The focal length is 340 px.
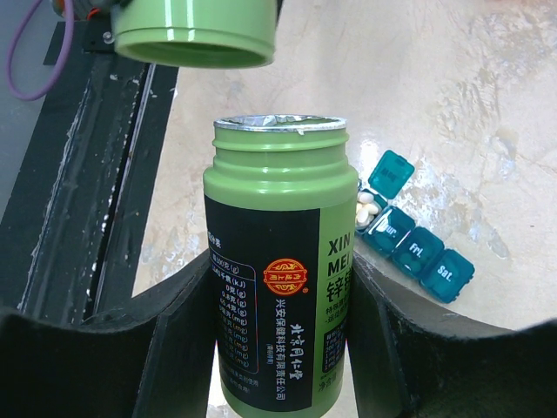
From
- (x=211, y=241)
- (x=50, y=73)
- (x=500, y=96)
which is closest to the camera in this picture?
(x=211, y=241)

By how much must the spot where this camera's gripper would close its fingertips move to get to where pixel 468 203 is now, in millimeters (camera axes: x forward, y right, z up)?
(164, 170, 28)

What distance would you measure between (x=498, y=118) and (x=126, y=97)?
0.395m

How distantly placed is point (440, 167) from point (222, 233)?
0.286 metres

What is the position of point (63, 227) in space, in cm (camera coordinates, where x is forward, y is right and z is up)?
(33.9, -22.2, -1.3)

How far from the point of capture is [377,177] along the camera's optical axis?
294 millimetres

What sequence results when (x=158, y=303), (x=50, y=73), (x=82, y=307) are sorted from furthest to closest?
(x=50, y=73), (x=82, y=307), (x=158, y=303)

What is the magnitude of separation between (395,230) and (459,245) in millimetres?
65

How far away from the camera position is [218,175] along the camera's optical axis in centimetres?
9.7

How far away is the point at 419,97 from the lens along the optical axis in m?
0.352

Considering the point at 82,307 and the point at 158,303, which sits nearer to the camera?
the point at 158,303

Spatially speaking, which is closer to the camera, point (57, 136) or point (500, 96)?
point (500, 96)

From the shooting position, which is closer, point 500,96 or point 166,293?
point 166,293

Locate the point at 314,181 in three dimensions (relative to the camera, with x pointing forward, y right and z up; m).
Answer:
(0.091, 0.008, 0.009)

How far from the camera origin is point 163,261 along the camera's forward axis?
324mm

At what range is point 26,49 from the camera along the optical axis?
0.415 metres

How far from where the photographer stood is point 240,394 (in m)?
0.116

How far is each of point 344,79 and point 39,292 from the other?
37.0 cm

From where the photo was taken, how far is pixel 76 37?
0.412 metres

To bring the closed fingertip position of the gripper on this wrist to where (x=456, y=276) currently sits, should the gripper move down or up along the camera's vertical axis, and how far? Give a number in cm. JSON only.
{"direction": "down", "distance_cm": 3.2}

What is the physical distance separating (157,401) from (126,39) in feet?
0.296

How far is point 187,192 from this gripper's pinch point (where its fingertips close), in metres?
0.221

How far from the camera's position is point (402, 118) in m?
0.346

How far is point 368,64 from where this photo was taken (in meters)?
0.370

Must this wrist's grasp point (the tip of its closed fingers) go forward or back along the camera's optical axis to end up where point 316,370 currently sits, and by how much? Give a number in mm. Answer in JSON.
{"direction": "back", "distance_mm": 37}

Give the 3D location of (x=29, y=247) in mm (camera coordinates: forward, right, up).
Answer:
(334, -253, -33)

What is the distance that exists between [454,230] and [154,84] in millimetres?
356
